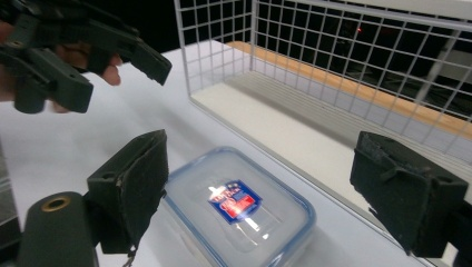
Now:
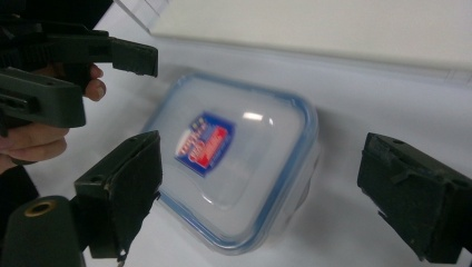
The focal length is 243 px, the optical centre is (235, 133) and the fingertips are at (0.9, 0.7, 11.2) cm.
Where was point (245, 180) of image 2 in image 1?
[260, 239]
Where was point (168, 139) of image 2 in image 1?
[204, 186]
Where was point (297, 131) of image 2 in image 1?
[302, 222]
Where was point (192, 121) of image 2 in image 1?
[228, 182]
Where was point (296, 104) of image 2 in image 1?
[304, 205]
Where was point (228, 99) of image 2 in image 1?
[259, 181]
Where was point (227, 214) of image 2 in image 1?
[241, 258]
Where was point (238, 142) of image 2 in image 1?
[261, 212]
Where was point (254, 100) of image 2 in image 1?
[277, 190]
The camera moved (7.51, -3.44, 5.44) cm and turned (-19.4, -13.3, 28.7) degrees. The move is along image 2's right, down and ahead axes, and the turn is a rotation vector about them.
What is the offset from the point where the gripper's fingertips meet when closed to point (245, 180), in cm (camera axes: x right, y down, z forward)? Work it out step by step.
Match in image 1: (260, 239)
Lens distortion: small
With the camera's turn undone = (260, 239) rotated by (19.4, 13.3, -28.7) degrees = (342, 119)
Disparity in x = 342 − 245 = 97 px
Pixels from centre = 342 − 235 = 107 px
Depth = (focal length × move right − pixels from centre × move ahead) ÷ disparity = (243 × 7.51 − 107 × 5.44) ÷ 97 = (1824.93 − 582.08) ÷ 97 = 1242.85 ÷ 97 = 12.8 cm
Right of the camera = (x − centre x) × depth ÷ focal length = (245 − 235) × 12.8 ÷ 243 = 0.5 cm
Down from the camera = (y − centre y) × depth ÷ focal length = (180 − 133) × 12.8 ÷ 243 = 2.5 cm
From the fingertips = (right, down, depth) − fingertips = (0.5, 2.5, 12.8) − (0.9, 0.7, 11.2) = (-0.4, 1.8, 1.6) cm
If I closed now, would that point be between the fingertips? no
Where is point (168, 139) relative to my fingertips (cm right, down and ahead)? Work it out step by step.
Match in image 1: (204, 186)
Lens distortion: small
With the camera's turn undone = (204, 186) rotated by (19.4, 13.3, -28.7) degrees = (268, 100)
Disparity in x = 268 − 168 = 100 px
Pixels from centre = 268 − 235 = 33 px
Depth = (focal length × move right − pixels from centre × move ahead) ÷ disparity = (243 × 7.51 − 33 × 5.44) ÷ 100 = (1824.93 − 179.52) ÷ 100 = 1645.41 ÷ 100 = 16.5 cm
Right of the camera = (x − centre x) × depth ÷ focal length = (168 − 235) × 16.5 ÷ 243 = -4.5 cm
Down from the camera = (y − centre y) × depth ÷ focal length = (139 − 133) × 16.5 ÷ 243 = 0.4 cm
From the fingertips = (right, down, depth) − fingertips = (-4.5, 0.4, 16.5) − (0.9, 0.7, 11.2) = (-5.4, -0.3, 5.3) cm
If I closed now, would that point be between the fingertips? no
